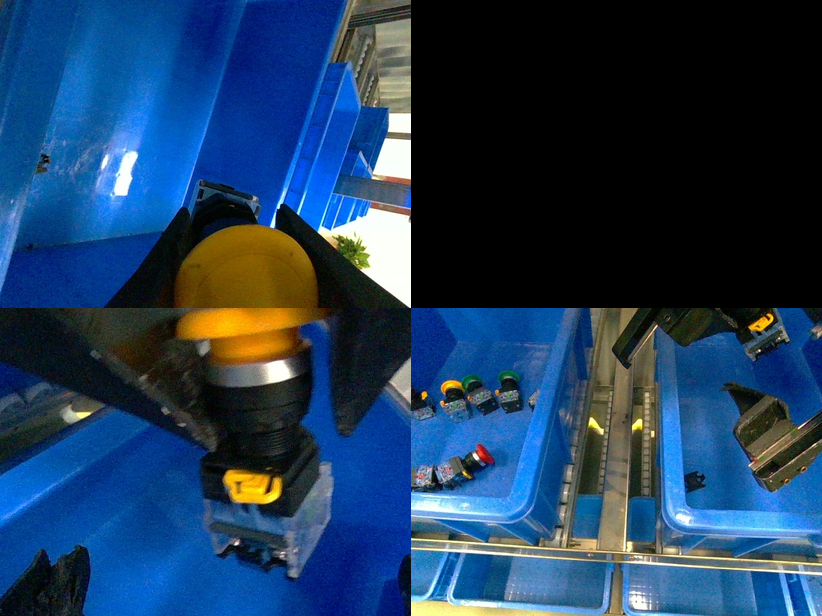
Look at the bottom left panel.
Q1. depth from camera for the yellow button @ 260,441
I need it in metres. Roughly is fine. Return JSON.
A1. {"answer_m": 0.09}

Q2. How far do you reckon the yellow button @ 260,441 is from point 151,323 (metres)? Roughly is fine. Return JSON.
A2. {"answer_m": 0.04}

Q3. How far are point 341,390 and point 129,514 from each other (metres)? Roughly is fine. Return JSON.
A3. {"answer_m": 0.29}

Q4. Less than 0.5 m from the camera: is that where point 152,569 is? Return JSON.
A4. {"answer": true}

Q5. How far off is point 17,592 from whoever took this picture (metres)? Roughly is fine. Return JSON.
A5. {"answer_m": 0.08}

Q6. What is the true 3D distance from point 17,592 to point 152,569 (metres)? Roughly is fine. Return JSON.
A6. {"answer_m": 0.25}

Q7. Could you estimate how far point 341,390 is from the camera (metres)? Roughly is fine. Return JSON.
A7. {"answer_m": 0.08}

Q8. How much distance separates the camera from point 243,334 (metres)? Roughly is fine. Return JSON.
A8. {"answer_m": 0.08}

